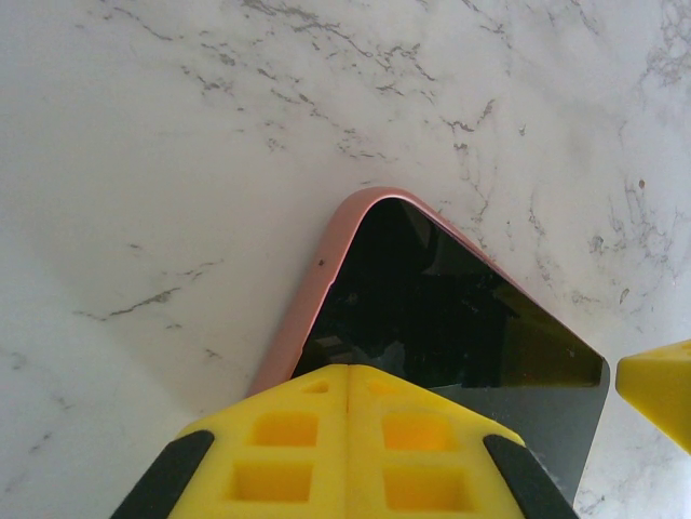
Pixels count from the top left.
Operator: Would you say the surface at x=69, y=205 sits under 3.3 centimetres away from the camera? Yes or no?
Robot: No
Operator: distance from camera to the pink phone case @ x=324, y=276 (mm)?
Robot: 96 millimetres
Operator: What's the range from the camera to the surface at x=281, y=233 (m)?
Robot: 0.097 metres
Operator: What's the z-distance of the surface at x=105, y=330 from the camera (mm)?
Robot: 76 millimetres
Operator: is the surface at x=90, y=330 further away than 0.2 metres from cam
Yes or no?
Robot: No
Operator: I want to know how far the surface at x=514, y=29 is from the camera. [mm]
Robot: 156 millimetres
